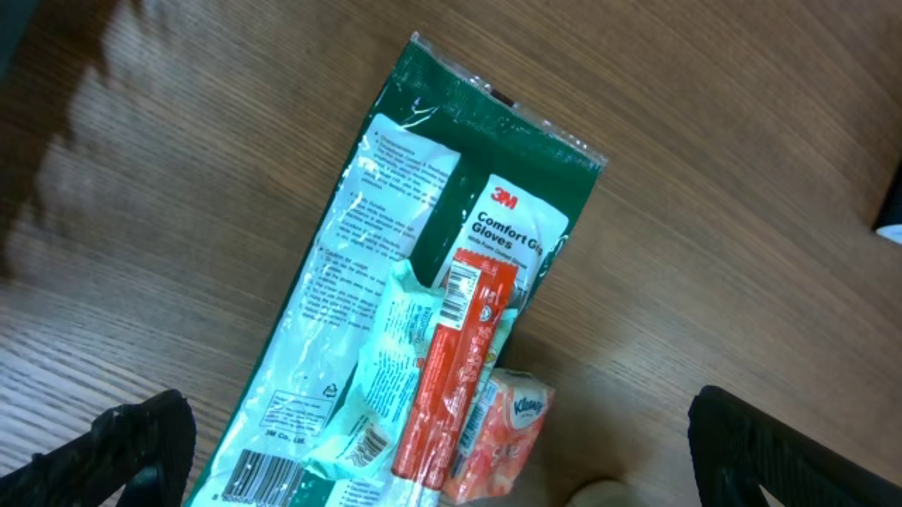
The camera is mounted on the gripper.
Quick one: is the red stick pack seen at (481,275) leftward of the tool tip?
no
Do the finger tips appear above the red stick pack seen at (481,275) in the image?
no
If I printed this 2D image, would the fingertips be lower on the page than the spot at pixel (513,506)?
no
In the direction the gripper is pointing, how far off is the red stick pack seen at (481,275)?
13.1cm
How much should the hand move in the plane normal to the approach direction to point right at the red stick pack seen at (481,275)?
right 1.5cm and down 3.8cm
